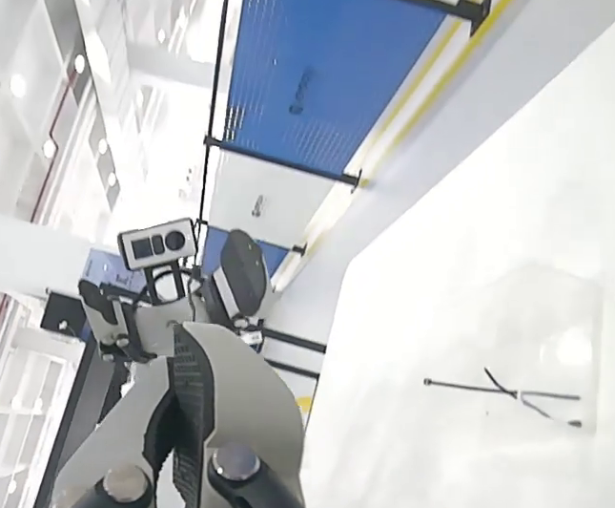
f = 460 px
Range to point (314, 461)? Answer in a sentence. Its depth is about 68 centimeters.
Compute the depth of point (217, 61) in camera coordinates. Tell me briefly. 246 centimeters from the camera.
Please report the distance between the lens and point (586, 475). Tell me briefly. Depth: 26 centimeters.
